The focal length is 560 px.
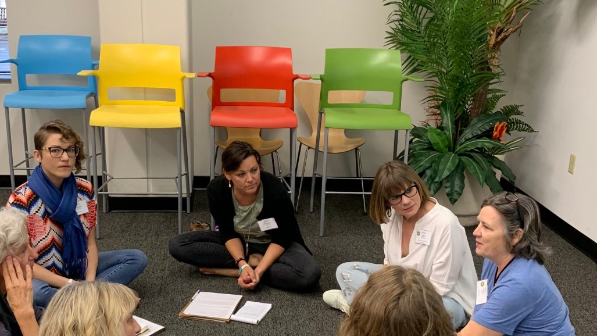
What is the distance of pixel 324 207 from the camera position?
364 cm

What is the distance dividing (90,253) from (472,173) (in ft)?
7.51

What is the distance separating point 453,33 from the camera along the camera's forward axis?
11.4 ft

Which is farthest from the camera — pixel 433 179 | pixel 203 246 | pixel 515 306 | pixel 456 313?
pixel 433 179

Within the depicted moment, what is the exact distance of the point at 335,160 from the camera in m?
4.50

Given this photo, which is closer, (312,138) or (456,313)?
(456,313)

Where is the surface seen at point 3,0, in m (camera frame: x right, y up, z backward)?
(-2.20, 1.25, -4.04)

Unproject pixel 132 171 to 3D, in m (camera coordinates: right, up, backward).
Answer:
(-1.15, -0.03, -3.79)

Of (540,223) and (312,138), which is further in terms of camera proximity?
(312,138)

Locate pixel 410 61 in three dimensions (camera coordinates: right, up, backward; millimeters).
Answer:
(844, 809, -4239)

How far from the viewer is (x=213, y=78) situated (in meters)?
3.65

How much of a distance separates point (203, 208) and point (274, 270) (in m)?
1.34

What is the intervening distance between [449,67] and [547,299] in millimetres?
2193

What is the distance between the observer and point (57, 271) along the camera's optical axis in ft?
7.85

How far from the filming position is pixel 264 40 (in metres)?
4.23

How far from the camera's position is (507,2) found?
366 centimetres

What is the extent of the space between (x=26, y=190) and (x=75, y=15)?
2.17m

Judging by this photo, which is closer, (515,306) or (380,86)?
(515,306)

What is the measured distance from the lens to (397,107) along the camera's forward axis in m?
3.71

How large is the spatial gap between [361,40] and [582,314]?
2.46m

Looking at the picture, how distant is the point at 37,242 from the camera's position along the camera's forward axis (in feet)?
7.55

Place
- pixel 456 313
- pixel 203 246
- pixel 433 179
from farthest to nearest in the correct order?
pixel 433 179, pixel 203 246, pixel 456 313

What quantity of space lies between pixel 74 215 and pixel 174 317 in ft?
2.09
